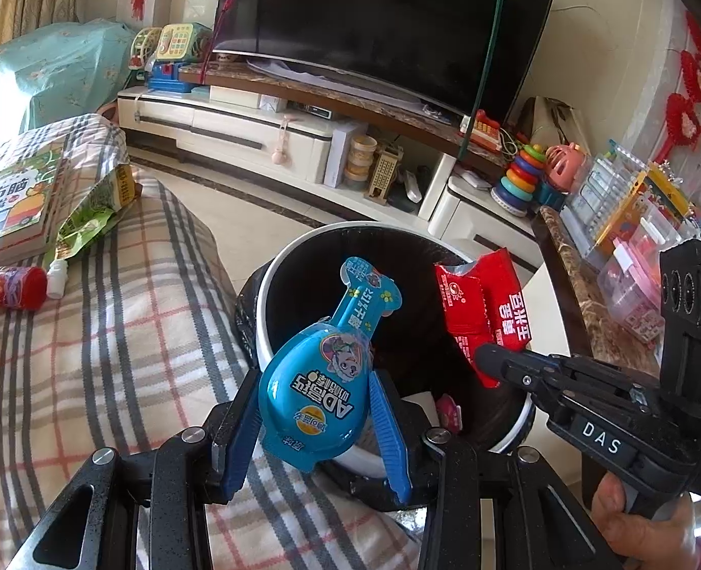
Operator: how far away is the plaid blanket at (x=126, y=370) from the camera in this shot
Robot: About 6 in from the camera.
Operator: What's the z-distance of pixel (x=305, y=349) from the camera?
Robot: It's 5 in away.
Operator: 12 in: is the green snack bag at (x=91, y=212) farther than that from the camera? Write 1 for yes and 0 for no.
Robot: 0
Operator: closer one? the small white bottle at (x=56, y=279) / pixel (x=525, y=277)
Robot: The small white bottle at (x=56, y=279), I think.
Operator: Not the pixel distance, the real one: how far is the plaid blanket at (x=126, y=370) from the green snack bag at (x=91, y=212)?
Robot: It's about 6 in.
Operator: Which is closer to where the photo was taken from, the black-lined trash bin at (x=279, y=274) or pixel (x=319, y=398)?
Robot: Pixel (x=319, y=398) is nearer.
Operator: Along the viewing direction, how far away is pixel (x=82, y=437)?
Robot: 4 in, roughly.
